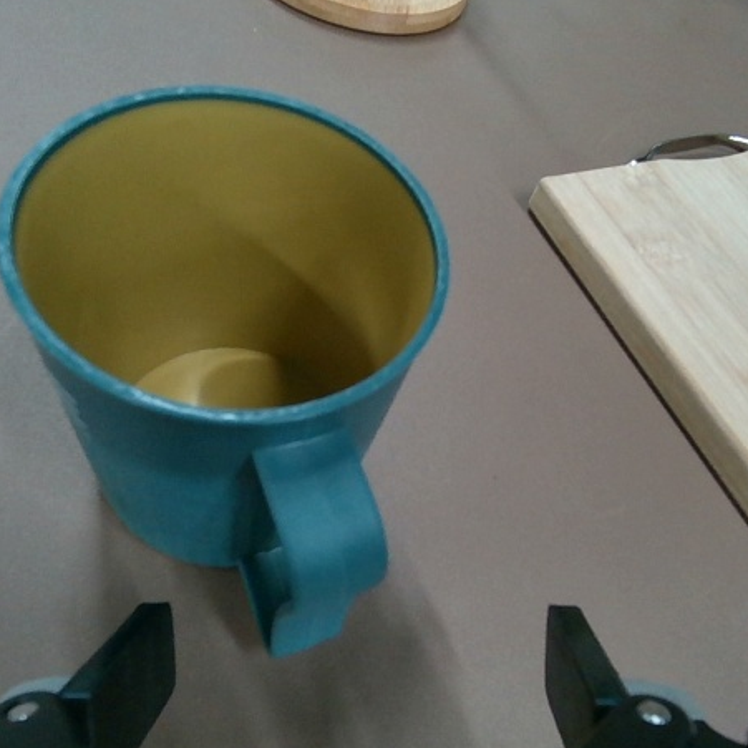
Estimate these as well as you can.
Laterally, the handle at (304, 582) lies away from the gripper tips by 0.005 meters left.
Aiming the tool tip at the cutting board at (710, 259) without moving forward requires 0.148 meters right and 0.114 meters up.
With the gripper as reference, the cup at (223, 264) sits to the left.
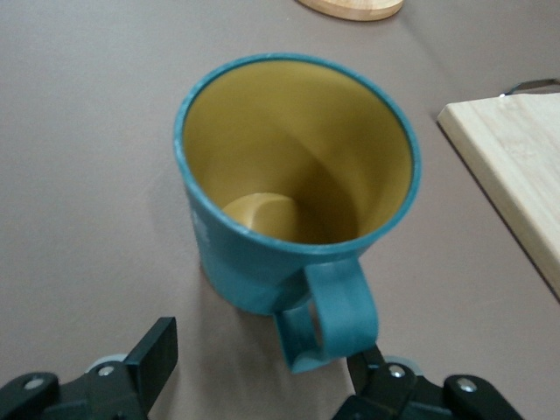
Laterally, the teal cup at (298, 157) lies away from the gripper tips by 0.019 meters right.
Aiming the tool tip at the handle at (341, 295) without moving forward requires 0.027 meters right and 0.045 meters up.
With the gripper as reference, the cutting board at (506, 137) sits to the right.
